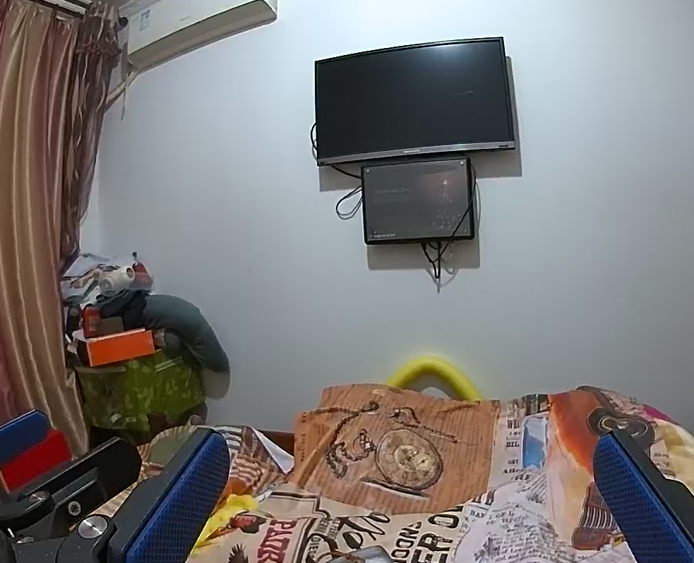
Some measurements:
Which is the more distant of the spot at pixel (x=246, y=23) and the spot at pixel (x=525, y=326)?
The spot at pixel (x=246, y=23).
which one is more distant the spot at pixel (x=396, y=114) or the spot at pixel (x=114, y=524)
The spot at pixel (x=396, y=114).
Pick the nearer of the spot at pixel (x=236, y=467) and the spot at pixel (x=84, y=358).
The spot at pixel (x=236, y=467).
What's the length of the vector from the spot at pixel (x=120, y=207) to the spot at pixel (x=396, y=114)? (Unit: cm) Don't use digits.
One hundred fifty-one centimetres.
